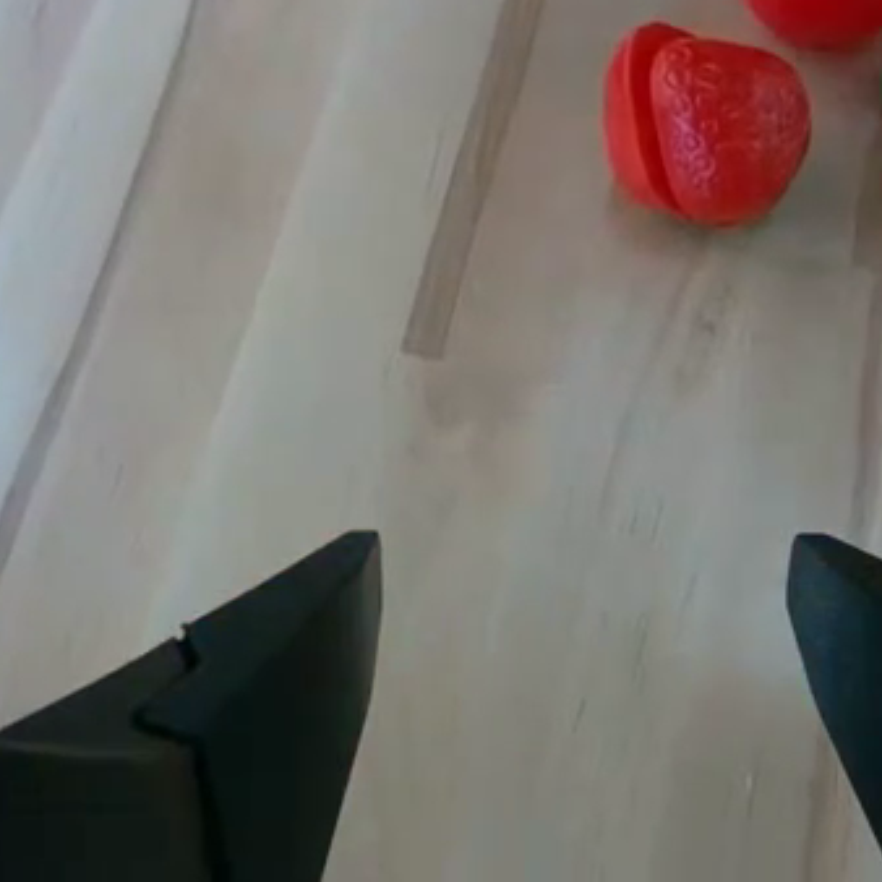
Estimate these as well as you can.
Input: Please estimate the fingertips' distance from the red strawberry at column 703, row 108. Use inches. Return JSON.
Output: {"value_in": 4.9}
